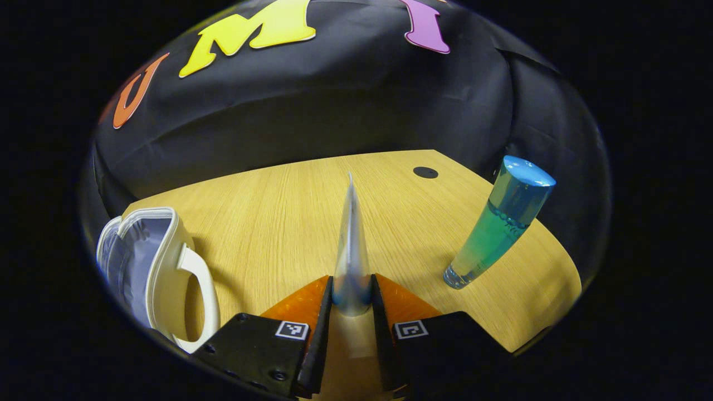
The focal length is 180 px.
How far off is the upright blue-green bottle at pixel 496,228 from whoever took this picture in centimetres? 8.5
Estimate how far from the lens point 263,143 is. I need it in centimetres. 33.6
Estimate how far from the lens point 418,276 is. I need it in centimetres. 15.3
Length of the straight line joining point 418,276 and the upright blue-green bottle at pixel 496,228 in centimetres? 9.7
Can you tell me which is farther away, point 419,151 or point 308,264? point 419,151
